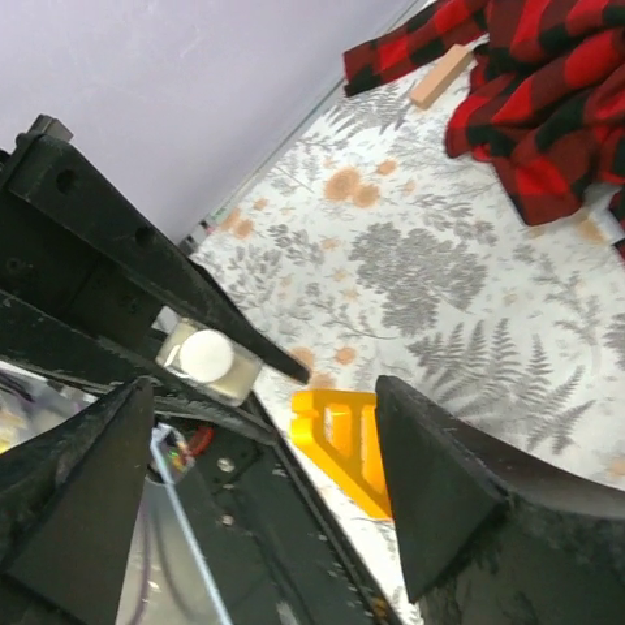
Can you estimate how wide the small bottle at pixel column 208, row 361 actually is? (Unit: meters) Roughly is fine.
About 0.02 meters

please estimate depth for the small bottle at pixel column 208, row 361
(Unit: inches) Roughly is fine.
About 8 inches

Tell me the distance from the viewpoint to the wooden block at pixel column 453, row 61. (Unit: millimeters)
About 611 millimeters

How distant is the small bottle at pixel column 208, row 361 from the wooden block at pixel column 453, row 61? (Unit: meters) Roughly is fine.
About 0.56 meters

